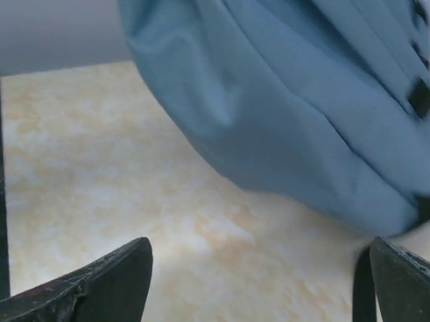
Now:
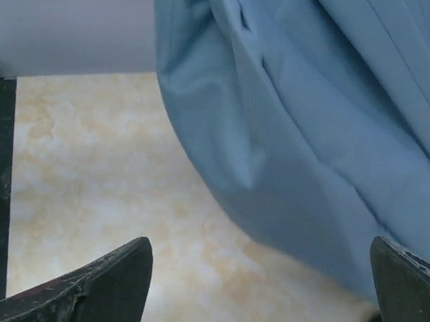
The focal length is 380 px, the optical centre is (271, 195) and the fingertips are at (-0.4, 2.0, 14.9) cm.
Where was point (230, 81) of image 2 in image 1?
[196, 32]
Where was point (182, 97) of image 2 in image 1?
[152, 55]
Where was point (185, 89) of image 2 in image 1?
[153, 47]
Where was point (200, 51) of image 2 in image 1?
[162, 9]
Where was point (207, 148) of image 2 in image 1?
[183, 100]
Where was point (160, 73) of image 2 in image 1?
[127, 36]
